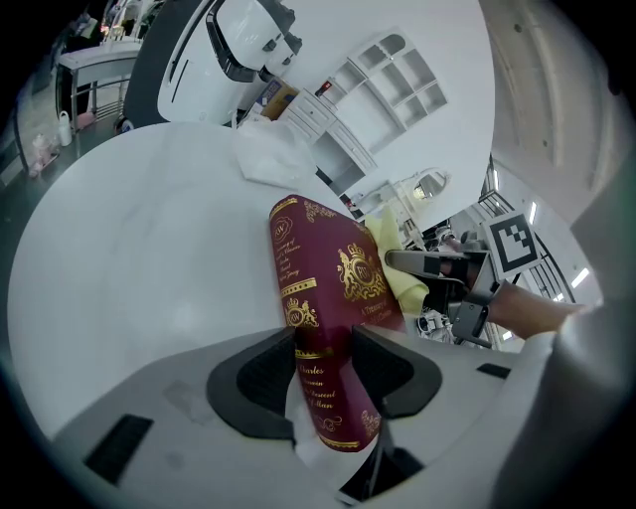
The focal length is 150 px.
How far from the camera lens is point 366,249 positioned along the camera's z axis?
7.79 inches

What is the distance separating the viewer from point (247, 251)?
12.9 centimetres

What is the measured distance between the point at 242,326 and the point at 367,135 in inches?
83.90

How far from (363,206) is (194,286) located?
2.386 meters

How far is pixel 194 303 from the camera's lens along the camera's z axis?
0.268 ft

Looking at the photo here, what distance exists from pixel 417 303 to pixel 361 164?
154.2 centimetres

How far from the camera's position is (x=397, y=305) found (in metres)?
0.197

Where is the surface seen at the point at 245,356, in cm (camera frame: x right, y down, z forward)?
(-3.9, 5.3, 6.4)

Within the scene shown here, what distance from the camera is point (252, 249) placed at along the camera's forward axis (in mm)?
133

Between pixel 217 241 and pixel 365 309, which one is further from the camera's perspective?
pixel 365 309

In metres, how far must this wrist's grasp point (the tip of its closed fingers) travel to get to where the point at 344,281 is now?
0.038

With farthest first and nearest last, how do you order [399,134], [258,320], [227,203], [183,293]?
[399,134], [227,203], [258,320], [183,293]

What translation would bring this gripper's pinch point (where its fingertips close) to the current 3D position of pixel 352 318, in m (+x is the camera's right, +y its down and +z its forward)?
(0.018, 0.001, 0.009)

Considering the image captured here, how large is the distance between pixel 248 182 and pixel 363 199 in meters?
2.282

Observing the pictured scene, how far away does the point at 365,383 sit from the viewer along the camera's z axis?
3.42 inches

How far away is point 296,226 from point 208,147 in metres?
0.159

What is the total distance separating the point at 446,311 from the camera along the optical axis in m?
0.172

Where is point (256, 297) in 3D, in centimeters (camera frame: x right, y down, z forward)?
(-5.3, 3.6, 11.7)

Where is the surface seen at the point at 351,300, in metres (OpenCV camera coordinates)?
(0.026, 0.041, 0.126)

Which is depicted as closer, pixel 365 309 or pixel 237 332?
pixel 237 332

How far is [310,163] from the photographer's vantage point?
21.2 centimetres

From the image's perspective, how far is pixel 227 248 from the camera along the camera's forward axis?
0.115 meters

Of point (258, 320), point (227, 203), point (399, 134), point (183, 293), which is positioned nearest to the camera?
point (183, 293)

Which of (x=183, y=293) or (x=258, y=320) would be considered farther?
(x=258, y=320)

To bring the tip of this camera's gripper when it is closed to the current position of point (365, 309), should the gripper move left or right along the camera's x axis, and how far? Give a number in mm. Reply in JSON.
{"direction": "right", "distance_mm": 35}

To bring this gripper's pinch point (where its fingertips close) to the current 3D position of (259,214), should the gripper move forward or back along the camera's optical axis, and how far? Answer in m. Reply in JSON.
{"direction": "forward", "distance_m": 0.045}

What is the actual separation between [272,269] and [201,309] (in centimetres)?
7.0
